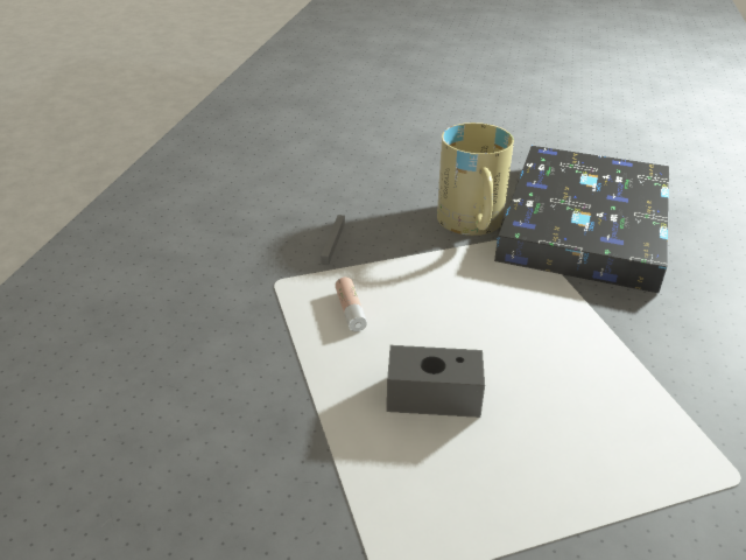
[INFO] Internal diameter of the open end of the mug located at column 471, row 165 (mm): 76
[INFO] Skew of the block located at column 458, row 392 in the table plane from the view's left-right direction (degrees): 4
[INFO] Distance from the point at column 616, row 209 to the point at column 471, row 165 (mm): 176
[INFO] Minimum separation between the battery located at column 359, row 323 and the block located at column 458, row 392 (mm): 64
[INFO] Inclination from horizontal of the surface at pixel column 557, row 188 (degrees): 0
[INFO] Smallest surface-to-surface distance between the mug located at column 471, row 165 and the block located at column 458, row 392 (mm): 197
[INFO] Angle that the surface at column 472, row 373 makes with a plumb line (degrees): 90
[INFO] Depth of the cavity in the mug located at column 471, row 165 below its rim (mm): 94
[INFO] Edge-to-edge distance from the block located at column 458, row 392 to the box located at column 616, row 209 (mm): 185
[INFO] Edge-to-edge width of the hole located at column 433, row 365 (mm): 21
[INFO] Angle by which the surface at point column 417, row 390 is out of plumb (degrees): 0
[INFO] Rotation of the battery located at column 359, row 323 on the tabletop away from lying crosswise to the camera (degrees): 76
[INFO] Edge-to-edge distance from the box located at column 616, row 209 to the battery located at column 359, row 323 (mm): 161
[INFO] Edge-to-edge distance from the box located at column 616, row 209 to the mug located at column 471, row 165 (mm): 6
